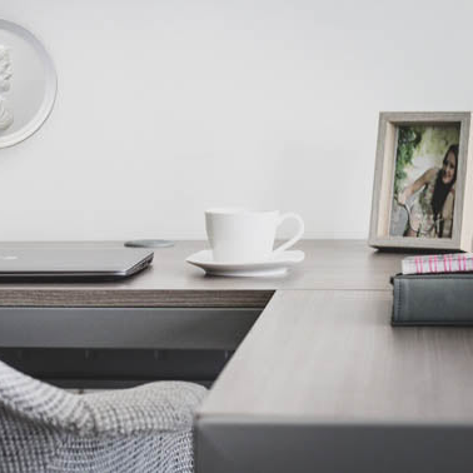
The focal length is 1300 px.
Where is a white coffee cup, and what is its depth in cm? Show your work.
Pixel: (247, 234)
Edge pixels: (207, 234), (303, 230)
Apparent size = √((303 - 207)² + (234 - 230)²) = 96 px
True size ≈ 10.7 cm
Depth = focal length · true size / apparent size = 1300 · 10.7 / 96 = 144.9 cm
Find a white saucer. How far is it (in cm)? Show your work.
Pixel: (247, 267)
Edge pixels: (185, 260), (304, 258)
Apparent size = √((304 - 185)² + (260 - 258)²) = 119 px
True size ≈ 13.1 cm
Depth = focal length · true size / apparent size = 1300 · 13.1 / 119 = 143.1 cm
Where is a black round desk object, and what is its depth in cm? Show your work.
Pixel: (149, 244)
Edge pixels: (124, 244), (174, 243)
Apparent size = √((174 - 124)² + (244 - 243)²) = 50 px
True size ≈ 6.8 cm
Depth = focal length · true size / apparent size = 1300 · 6.8 / 50 = 176.8 cm
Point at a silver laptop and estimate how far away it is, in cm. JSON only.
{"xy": [0, 264], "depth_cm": 145.8}
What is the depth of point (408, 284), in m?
1.142
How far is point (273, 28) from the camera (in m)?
1.803
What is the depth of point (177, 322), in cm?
134.5
